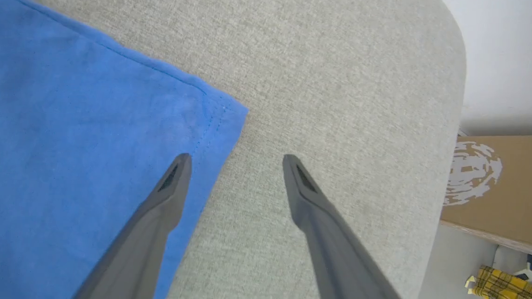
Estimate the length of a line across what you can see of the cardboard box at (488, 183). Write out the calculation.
Real size ≈ 24.7 cm
Endpoints: (488, 136), (488, 239)
Size in pixels = 239 - 136 = 103 px
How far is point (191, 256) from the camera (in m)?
0.12
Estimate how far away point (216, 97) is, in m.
0.12
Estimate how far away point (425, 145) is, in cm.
20.3
